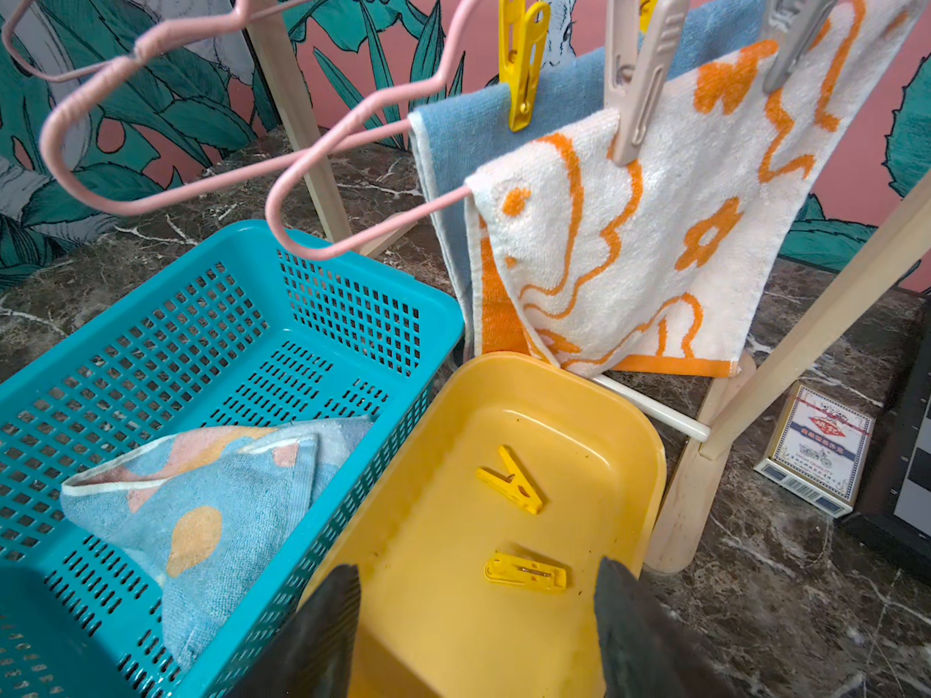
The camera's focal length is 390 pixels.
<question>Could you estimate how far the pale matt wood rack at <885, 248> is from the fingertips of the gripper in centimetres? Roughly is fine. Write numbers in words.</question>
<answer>twenty-one centimetres</answer>
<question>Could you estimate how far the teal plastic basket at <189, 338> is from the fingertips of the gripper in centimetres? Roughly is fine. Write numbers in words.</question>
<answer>thirty-seven centimetres</answer>
